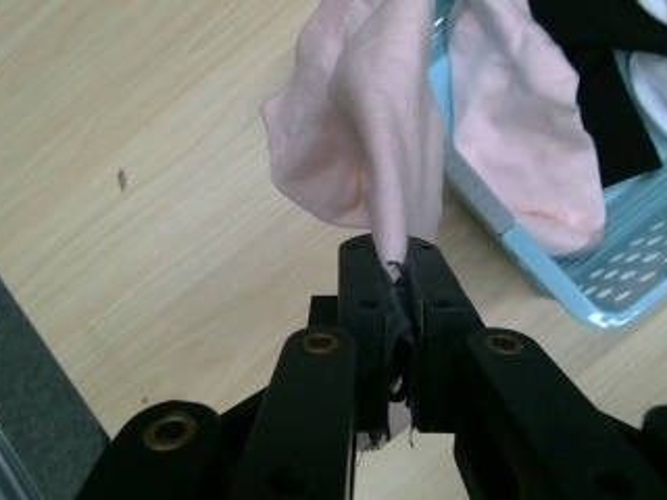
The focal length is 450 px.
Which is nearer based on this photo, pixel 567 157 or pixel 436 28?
pixel 567 157

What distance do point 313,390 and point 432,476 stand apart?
263 millimetres

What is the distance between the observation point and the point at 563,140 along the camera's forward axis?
265 mm

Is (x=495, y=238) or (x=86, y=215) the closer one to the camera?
(x=495, y=238)

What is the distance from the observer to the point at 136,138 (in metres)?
0.319

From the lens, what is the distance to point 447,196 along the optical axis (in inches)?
11.58

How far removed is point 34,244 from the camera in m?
0.321

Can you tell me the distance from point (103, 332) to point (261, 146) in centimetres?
16.7

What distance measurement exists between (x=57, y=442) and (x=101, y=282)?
85.4cm

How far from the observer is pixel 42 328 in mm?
316

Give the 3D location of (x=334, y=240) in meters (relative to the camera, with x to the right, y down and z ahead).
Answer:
(0.001, -0.006, 0.301)

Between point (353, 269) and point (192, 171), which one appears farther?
point (192, 171)

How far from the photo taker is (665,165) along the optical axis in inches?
10.99

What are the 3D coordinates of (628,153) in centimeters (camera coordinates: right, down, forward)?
(18.3, -6.0, 27.4)

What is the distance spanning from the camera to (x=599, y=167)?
276 millimetres

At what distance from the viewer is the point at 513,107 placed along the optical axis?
0.879 feet

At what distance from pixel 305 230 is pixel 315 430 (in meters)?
0.250

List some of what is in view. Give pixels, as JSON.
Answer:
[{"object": "pink sock", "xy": [363, 134]}]
